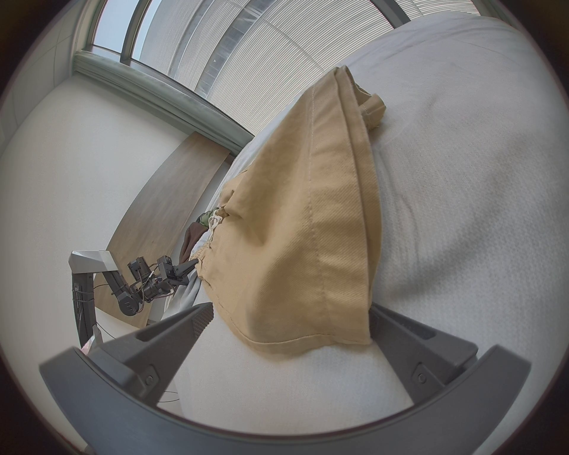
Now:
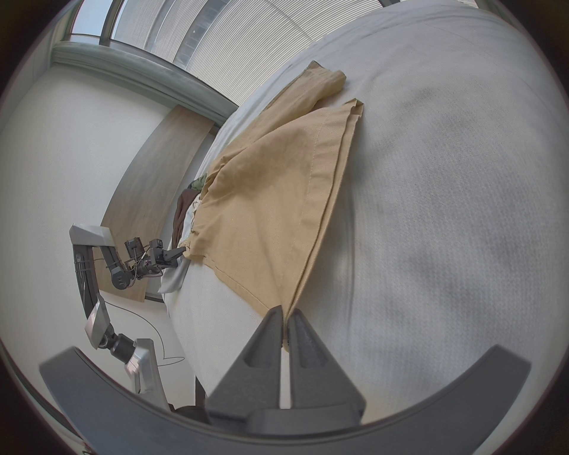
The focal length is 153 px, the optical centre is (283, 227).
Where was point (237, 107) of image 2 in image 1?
[253, 136]
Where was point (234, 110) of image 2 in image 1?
[250, 140]
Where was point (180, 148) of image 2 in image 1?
[195, 176]
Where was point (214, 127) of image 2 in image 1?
[229, 156]
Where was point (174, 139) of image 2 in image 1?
[189, 165]
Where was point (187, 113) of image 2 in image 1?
[203, 141]
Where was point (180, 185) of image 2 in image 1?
[192, 213]
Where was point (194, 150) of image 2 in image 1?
[209, 178]
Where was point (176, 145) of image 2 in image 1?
[191, 172]
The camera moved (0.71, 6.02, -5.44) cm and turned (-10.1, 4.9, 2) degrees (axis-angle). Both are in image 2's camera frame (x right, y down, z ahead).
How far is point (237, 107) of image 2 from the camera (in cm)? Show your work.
Match in image 1: (253, 136)
Lens distortion: too large to triangulate
Depth by eye ≈ 104.3 cm
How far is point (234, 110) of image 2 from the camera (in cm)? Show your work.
Match in image 1: (250, 140)
Lens distortion: too large to triangulate
Depth by eye ≈ 106.1 cm
